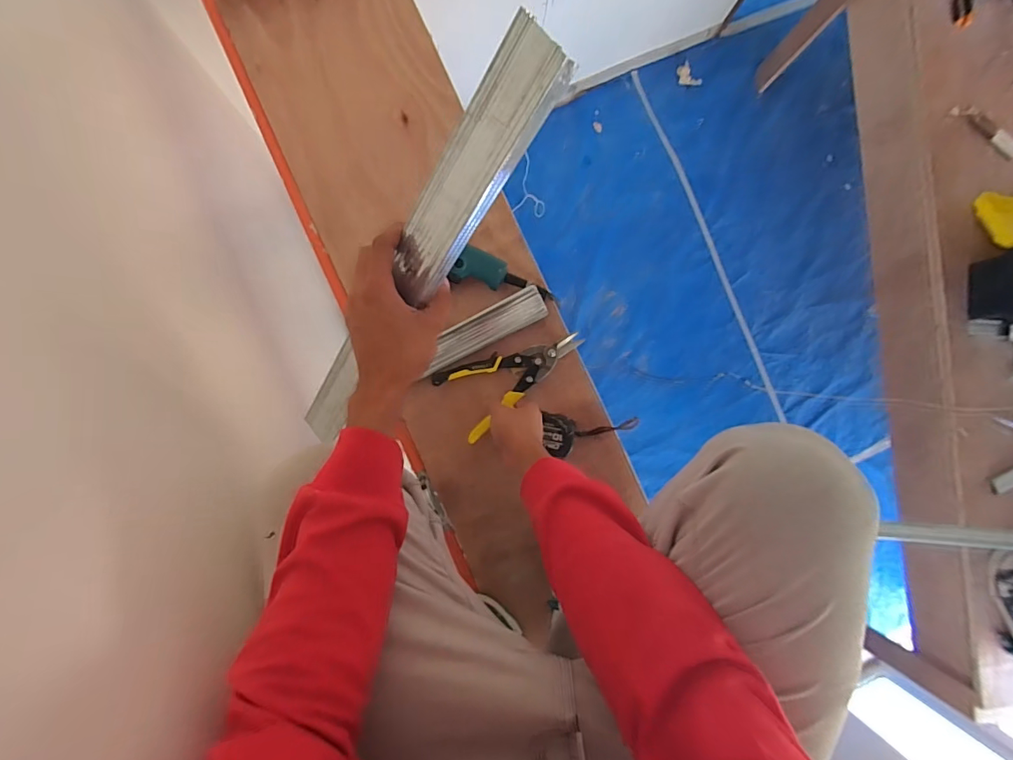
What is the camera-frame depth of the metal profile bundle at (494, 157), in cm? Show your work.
Edges: (549, 36), (408, 304)
True span across the line of sight ≈ 23.3 cm
Span in the image = √((549 − 408)² + (304 − 36)²) = 303 px
Focal length ≈ 470 px
Depth = focal length × true span ÷ span in the image = 470 × 23.3 ÷ 303 = 36.1 cm
